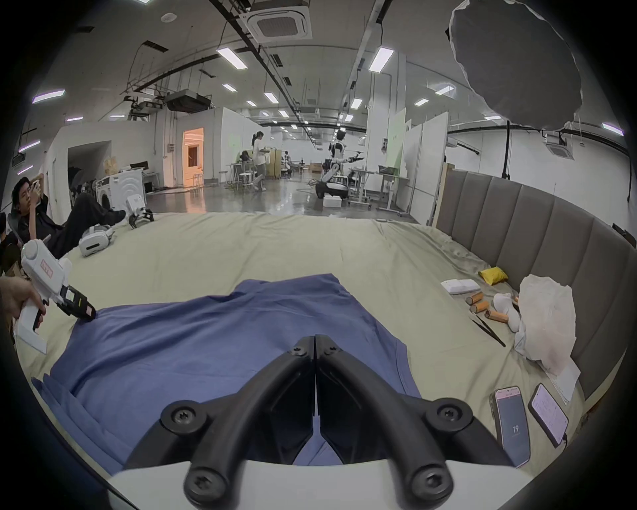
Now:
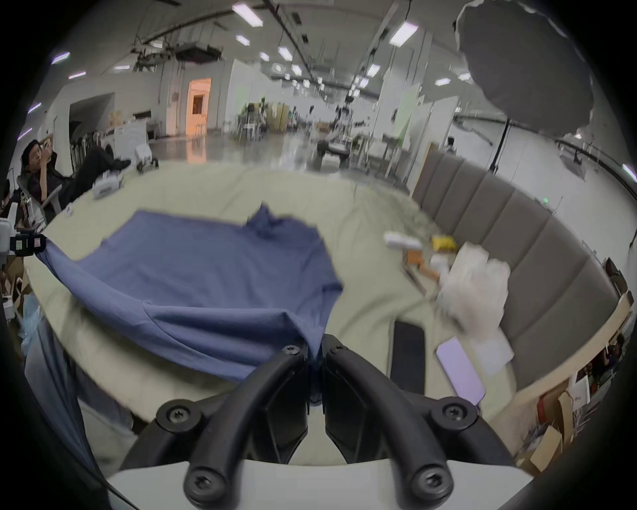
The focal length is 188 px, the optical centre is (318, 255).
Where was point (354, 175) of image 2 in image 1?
[357, 213]
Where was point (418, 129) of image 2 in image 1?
[413, 154]
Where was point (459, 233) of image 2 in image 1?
[504, 259]
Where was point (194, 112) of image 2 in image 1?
[190, 164]
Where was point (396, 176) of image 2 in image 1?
[398, 207]
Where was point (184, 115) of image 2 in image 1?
[180, 166]
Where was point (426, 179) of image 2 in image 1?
[451, 205]
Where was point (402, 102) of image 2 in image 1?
[391, 129]
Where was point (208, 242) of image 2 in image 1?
[222, 338]
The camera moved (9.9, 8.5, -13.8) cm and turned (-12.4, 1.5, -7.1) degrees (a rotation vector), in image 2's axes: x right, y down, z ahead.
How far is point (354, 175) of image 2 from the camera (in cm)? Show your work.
Match in image 1: (357, 213)
Lens distortion: small
With the camera's turn undone = (357, 213) rotated by (12.4, -1.5, 7.1) degrees = (362, 173)
Disparity in x = 362 − 354 = 8 px, too small to triangulate
Depth ≈ 312.3 cm
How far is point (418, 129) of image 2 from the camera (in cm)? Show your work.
Match in image 1: (413, 154)
Lens distortion: too large to triangulate
Depth ≈ 265.8 cm
